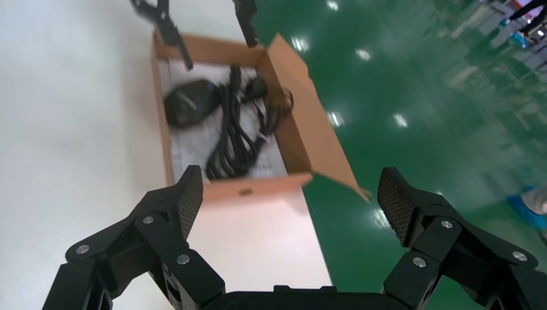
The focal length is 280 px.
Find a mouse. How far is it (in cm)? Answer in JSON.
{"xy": [192, 100], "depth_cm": 35.6}
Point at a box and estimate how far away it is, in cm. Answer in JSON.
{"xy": [310, 148], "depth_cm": 37.9}
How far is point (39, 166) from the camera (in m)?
0.278
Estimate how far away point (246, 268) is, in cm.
31.2
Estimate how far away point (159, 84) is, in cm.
34.1
